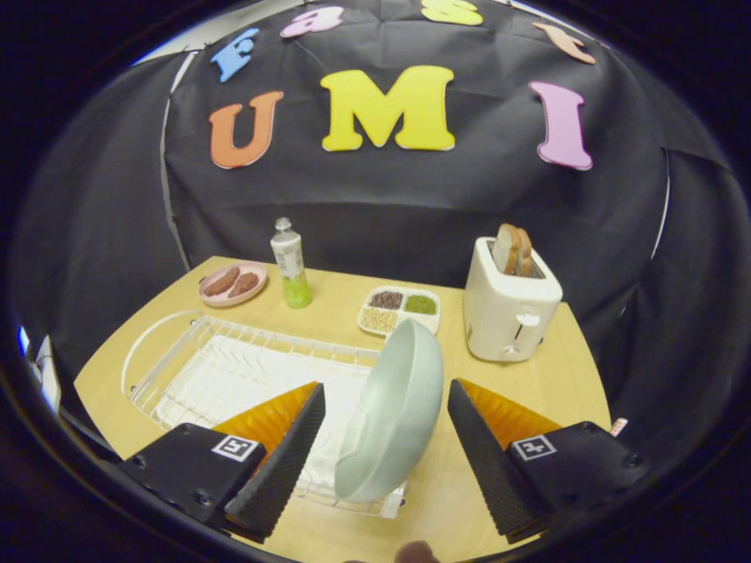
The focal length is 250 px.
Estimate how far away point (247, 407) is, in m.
0.30
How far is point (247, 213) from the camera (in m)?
0.73
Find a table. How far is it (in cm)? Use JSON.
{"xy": [555, 375], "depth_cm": 36.5}
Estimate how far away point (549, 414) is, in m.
0.29
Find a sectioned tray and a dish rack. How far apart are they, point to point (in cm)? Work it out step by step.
Sectioned tray: pixel (400, 309), depth ≈ 54.7 cm
Dish rack: pixel (226, 371), depth ≈ 36.5 cm
Difference across the image ≈ 34.3 cm
Depth difference = 54.7 - 36.5 = 18.2 cm
Straight-line distance = √(difference across the image² + depth difference²) = √(34.3² + 18.2²) = 38.8 cm
